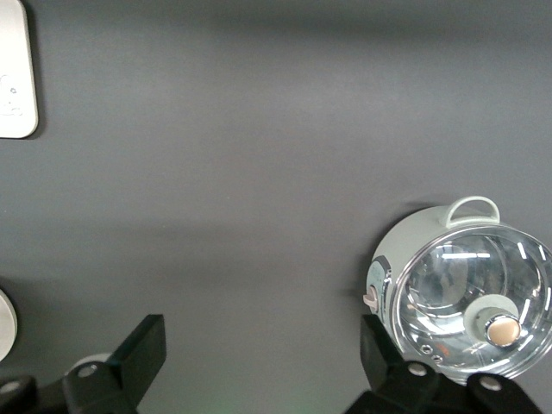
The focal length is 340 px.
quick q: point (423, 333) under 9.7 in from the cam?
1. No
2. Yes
1
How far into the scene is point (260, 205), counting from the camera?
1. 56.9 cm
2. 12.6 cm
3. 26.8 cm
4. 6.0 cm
1
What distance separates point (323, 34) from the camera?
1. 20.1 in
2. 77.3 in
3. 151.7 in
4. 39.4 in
1
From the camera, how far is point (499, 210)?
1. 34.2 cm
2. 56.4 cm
2
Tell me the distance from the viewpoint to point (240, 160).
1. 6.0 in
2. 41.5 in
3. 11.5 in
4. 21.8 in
4
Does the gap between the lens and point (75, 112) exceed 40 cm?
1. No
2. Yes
2
